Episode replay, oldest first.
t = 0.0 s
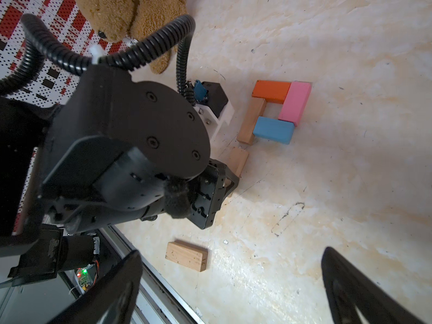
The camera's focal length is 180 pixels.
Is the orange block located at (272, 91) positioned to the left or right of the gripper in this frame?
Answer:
right
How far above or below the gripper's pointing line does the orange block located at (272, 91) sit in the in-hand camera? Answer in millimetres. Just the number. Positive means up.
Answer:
47
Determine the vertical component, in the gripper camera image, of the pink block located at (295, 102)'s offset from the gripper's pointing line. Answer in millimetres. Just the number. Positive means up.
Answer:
35
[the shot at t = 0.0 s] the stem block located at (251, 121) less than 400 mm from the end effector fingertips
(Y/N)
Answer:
Y
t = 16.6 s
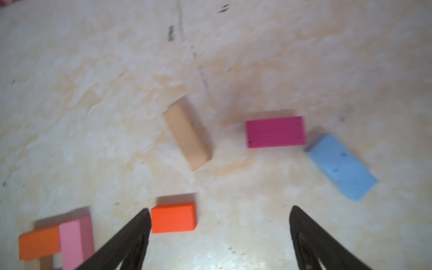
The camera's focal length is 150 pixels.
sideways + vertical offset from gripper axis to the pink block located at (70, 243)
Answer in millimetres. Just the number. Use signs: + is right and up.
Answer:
-176, -102
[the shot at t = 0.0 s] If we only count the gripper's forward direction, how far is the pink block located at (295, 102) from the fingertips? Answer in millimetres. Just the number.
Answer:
216
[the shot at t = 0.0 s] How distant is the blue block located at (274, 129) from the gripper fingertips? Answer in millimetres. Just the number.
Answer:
215
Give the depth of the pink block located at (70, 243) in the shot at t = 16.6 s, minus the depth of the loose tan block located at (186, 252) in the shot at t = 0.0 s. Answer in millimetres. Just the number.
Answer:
-114
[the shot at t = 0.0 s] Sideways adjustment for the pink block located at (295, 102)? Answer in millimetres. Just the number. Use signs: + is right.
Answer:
99
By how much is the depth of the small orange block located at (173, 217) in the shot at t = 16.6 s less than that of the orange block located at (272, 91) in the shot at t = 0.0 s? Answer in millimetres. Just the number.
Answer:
127
